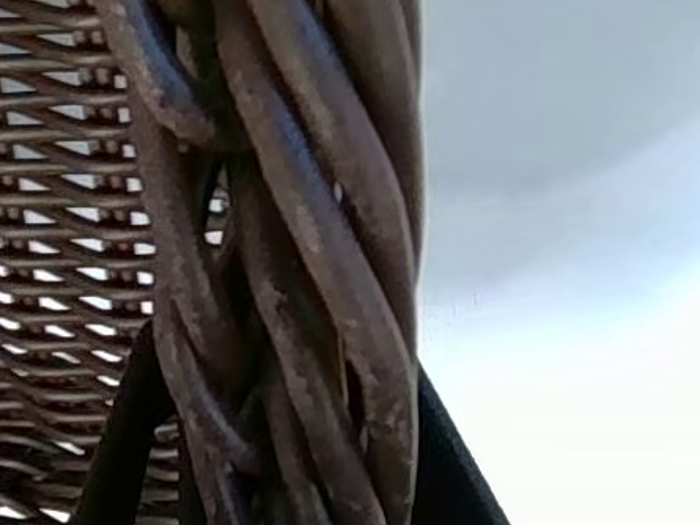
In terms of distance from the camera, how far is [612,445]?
0.301 meters

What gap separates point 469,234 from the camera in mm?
277

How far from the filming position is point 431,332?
0.295 m

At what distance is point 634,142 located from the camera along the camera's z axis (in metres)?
0.256

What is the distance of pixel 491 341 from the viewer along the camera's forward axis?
293mm

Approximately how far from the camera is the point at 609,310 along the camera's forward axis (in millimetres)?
280

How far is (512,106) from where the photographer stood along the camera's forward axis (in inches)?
10.11

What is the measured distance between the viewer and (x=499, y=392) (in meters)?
0.301
